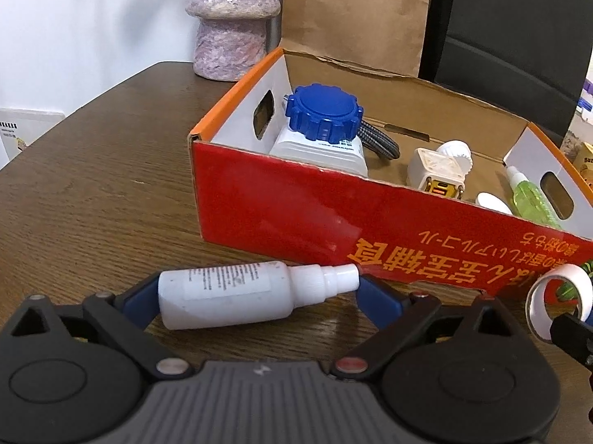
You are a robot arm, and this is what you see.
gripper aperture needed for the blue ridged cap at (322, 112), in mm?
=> 53 mm
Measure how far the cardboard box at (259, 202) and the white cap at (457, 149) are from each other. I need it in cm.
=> 20.4 cm or so.
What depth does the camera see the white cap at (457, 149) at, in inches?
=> Close to 9.3 in.
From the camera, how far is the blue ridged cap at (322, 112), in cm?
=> Around 19.3 cm.
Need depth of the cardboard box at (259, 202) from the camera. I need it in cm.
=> It's 15.0 cm away.
